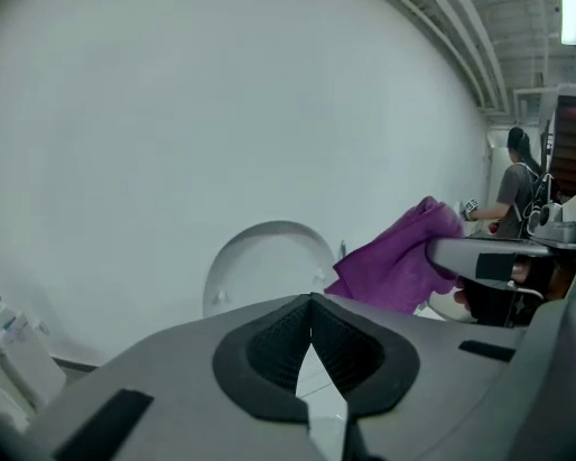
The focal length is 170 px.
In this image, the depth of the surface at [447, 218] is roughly 11.5 cm.
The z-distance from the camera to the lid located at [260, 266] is 42.3 cm.
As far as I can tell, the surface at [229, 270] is 40.5 cm from the camera.
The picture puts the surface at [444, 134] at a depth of 95.0 cm.
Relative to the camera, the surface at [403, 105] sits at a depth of 73.1 cm.
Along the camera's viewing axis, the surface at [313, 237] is 46.1 cm out.
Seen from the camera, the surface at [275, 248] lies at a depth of 42.7 cm.
